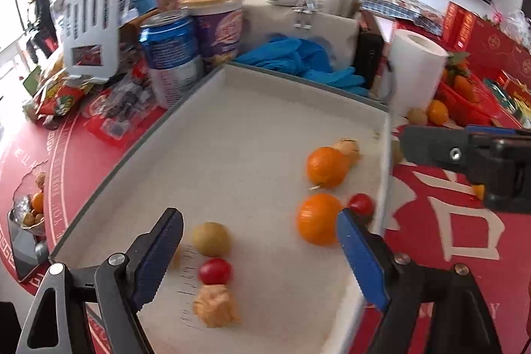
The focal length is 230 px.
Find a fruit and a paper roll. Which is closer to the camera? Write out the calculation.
Fruit: pixel (316, 217), depth ≈ 14.4 cm
Paper roll: pixel (417, 59), depth ≈ 20.7 cm
Comparison: 14.4 < 20.7
Closer: fruit
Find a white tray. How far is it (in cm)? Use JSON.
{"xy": [225, 157], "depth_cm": 21.6}
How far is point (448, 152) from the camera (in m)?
0.064
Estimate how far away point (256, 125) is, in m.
0.244
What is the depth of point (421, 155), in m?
0.078
